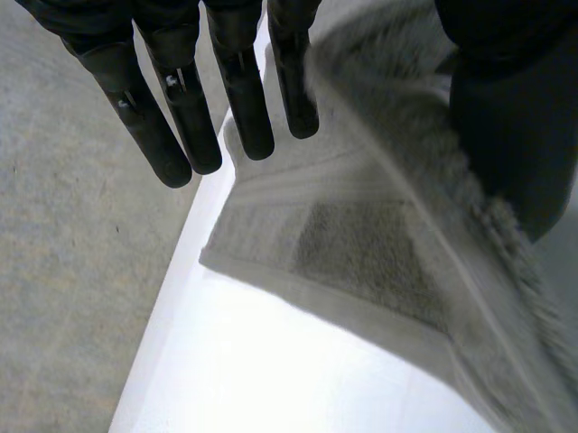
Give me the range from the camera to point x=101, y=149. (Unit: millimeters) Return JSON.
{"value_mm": 572}
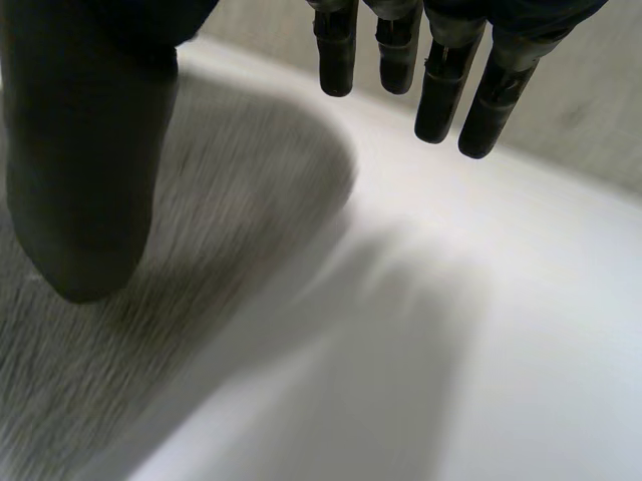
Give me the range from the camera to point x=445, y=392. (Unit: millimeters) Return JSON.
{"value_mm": 248}
